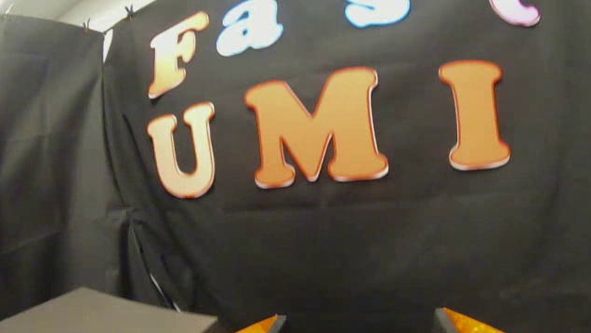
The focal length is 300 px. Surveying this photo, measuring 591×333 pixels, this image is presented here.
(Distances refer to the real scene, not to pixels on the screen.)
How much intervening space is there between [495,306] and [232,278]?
34.38 inches

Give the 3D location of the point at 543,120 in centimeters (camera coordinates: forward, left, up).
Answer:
(64.8, -68.5, 17.8)

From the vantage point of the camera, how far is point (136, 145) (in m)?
1.222

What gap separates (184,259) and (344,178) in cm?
76.5

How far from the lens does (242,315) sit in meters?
1.002

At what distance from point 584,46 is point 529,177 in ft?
2.004

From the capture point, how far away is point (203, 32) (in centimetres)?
110.3

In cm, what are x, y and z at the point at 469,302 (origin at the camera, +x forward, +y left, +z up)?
(68.1, -48.4, -44.4)

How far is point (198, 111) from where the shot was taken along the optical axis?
1055 millimetres

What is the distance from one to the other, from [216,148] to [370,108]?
522 mm

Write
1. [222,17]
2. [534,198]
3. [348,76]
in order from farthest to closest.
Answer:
[222,17], [348,76], [534,198]

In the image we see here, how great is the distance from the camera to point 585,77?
59.2 cm

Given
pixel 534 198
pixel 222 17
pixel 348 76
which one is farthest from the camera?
pixel 222 17

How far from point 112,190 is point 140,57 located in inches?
27.78

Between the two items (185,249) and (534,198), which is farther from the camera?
(185,249)

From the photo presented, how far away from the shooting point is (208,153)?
1027 mm

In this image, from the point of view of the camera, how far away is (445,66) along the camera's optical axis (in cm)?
76.1

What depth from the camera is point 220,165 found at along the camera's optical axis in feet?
3.308

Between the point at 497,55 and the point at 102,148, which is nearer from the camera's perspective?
the point at 497,55

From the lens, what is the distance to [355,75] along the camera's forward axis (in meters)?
0.853

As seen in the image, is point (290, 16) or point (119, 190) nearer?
point (290, 16)

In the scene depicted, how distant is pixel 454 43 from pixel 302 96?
0.500 m

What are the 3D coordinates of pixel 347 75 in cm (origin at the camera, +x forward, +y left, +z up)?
(86.2, -14.1, 31.1)
